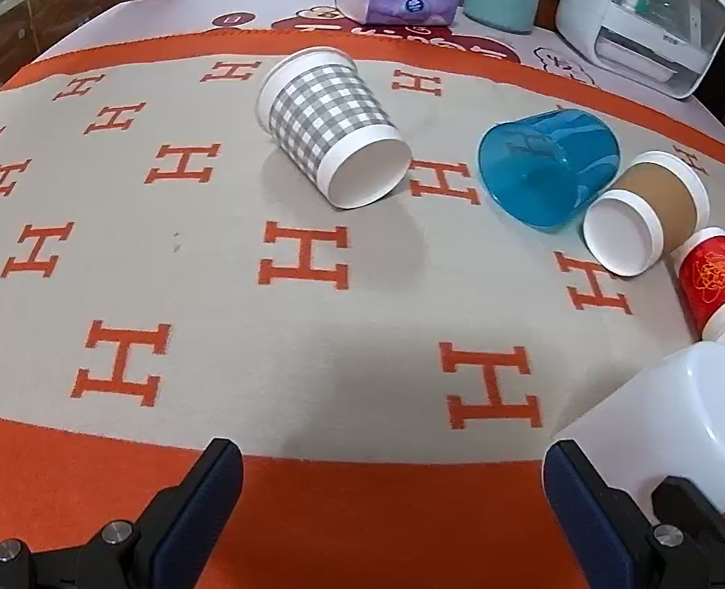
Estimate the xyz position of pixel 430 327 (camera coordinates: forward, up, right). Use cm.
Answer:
(20.3, -1.6, 3.2)

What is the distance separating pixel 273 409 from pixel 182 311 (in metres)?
0.067

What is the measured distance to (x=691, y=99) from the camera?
581mm

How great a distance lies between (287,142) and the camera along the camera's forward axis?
0.766 ft

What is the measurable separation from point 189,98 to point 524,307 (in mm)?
305

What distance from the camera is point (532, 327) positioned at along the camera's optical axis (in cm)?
21.0

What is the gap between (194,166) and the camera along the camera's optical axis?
0.259 meters

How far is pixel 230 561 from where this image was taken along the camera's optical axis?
0.431 feet

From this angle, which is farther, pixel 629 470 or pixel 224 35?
pixel 224 35

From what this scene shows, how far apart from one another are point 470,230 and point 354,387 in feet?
0.404

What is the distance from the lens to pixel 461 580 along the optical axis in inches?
5.31

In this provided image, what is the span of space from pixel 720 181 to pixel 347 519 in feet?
1.817

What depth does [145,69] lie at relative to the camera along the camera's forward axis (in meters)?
0.351

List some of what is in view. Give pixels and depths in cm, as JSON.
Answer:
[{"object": "blue cup", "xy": [549, 164], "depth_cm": 22.7}, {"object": "brown sleeved cup", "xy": [648, 216], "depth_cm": 20.4}, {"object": "grey checked cup", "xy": [330, 127], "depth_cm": 21.0}, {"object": "white appliance", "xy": [648, 19], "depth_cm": 43.0}]

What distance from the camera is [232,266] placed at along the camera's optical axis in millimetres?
212

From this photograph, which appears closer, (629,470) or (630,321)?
(629,470)

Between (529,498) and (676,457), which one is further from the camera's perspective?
(529,498)

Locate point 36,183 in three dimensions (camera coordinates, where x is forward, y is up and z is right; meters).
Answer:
(0.242, 0.088, -0.242)
